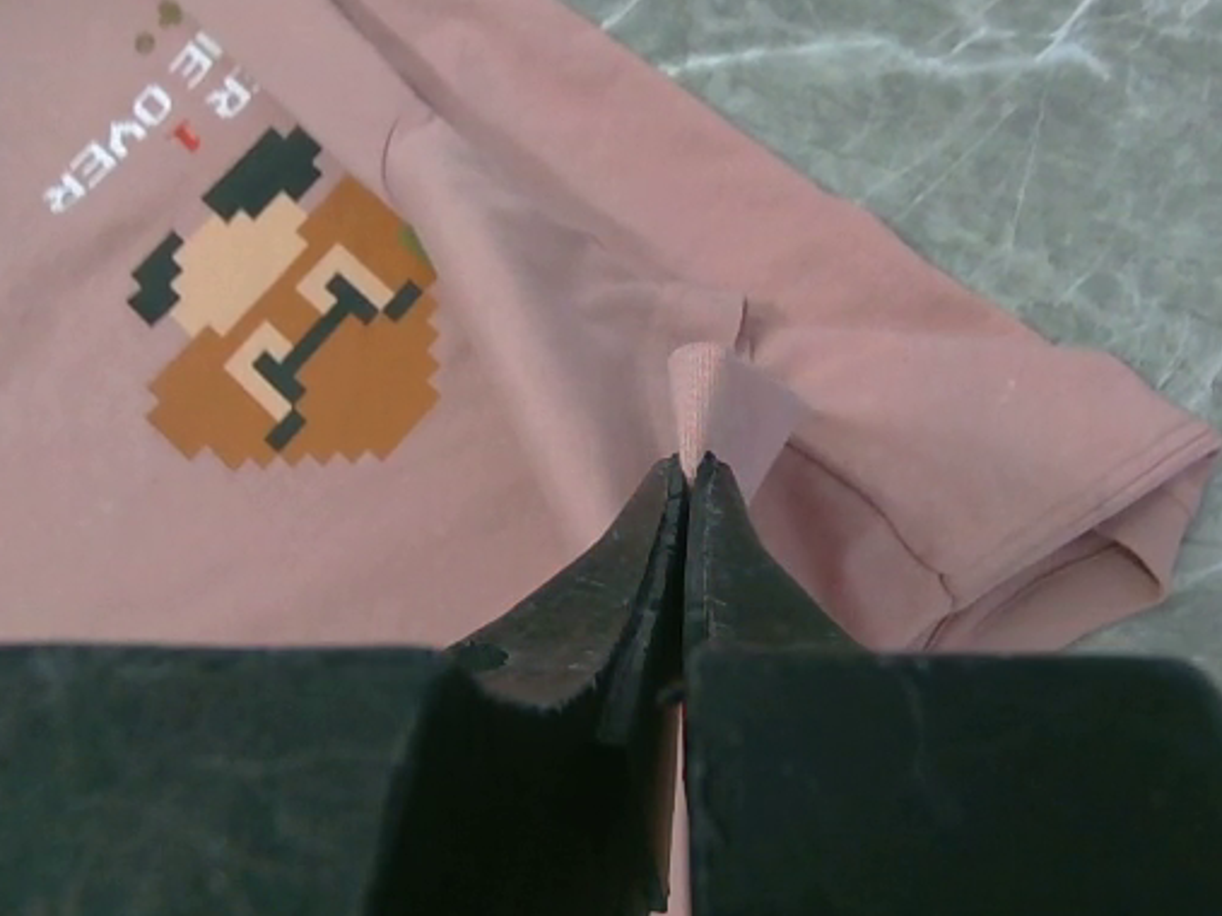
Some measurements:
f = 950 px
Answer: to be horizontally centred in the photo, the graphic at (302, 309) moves right.
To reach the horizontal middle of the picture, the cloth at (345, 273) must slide right.
